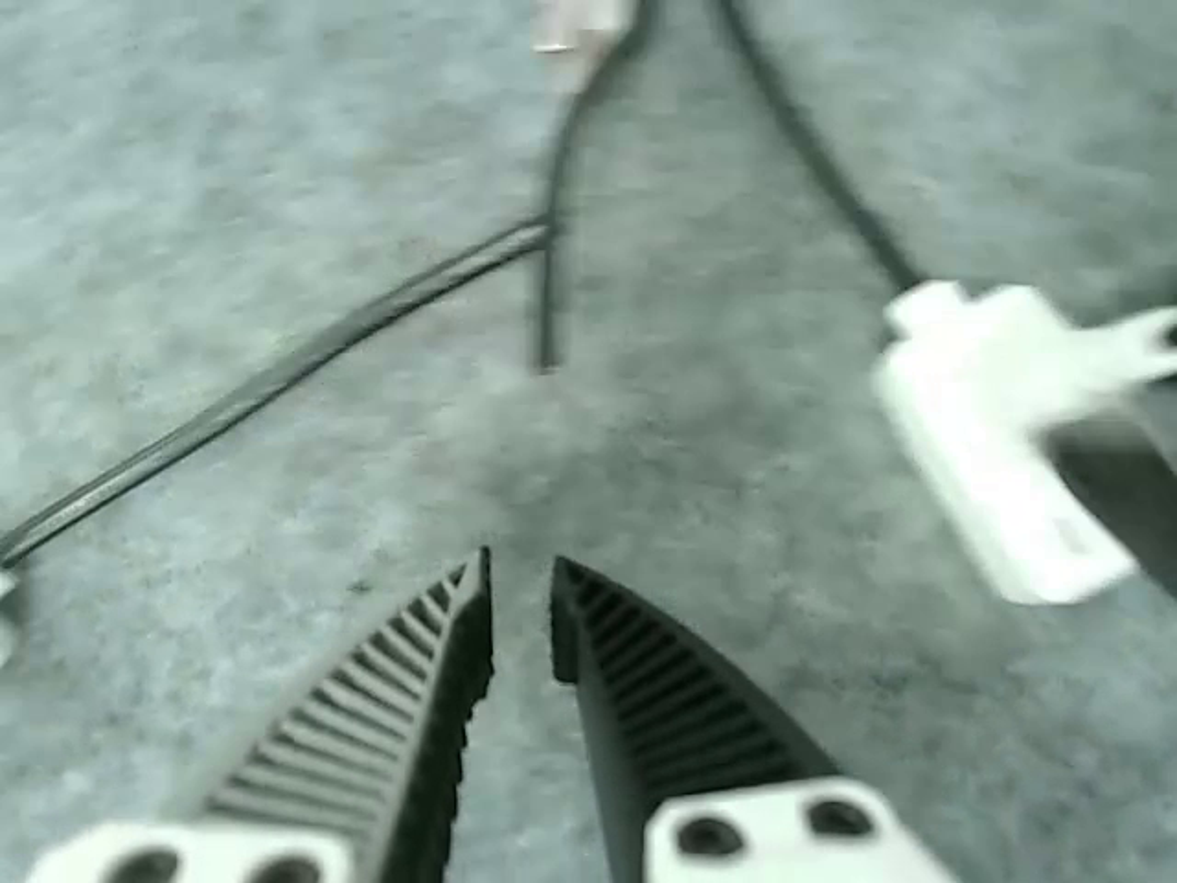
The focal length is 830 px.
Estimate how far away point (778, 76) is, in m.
0.171
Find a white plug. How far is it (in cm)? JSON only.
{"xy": [990, 372], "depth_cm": 13.7}
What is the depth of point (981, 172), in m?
0.164
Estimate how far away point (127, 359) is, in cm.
17.1
